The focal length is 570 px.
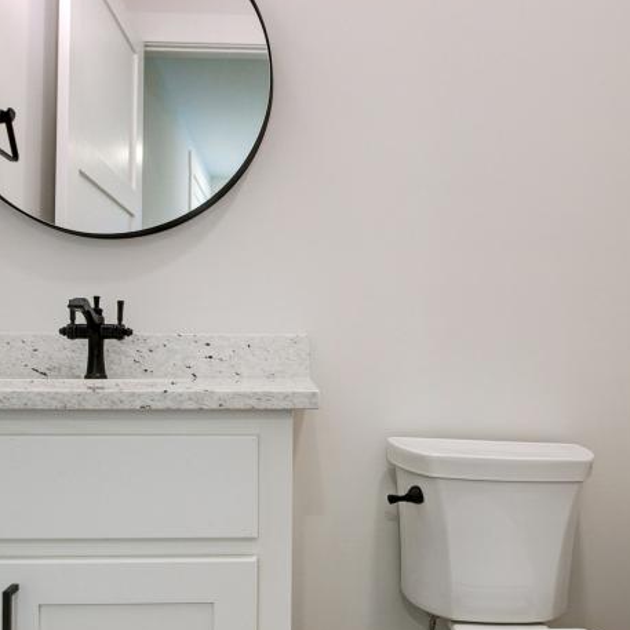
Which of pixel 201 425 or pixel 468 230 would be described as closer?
pixel 201 425

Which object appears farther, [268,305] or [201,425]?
[268,305]

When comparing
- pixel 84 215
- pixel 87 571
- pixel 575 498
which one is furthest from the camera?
pixel 84 215

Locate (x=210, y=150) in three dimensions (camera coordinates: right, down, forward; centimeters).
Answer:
(-23, -36, 130)

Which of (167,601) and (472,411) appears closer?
(167,601)

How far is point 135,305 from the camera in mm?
1293

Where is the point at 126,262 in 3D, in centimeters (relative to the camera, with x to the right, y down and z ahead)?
(-43, -12, 130)

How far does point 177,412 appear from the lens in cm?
86

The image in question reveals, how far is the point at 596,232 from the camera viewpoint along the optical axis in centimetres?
134

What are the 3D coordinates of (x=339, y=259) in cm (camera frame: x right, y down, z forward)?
(6, -12, 131)

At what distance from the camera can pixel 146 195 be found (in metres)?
1.30

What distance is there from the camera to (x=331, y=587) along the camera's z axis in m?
1.25

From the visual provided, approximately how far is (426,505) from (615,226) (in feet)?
2.60

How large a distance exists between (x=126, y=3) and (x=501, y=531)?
1.37 metres

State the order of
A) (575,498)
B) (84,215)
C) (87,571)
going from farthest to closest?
(84,215)
(575,498)
(87,571)

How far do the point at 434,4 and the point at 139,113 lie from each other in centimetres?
72

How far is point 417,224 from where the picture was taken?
1.33 metres

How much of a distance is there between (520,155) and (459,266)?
0.30 meters

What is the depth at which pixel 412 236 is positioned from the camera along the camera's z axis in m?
1.33

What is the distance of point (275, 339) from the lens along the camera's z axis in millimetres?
1264

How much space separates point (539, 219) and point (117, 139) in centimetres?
98

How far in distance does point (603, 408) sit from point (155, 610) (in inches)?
41.7

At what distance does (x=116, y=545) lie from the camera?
32.9 inches
